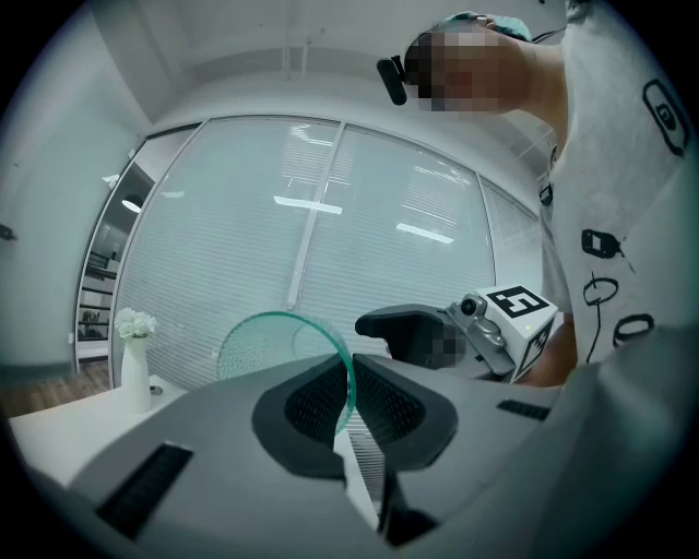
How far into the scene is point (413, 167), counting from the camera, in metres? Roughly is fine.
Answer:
About 0.89 metres
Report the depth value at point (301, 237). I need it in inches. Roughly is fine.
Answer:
About 27 inches
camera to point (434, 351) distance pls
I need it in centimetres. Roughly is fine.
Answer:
About 17 centimetres
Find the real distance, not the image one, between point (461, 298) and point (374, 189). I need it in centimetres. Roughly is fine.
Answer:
About 73 centimetres
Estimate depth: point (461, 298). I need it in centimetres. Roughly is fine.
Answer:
About 75 centimetres
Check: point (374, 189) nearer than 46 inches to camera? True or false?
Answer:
True
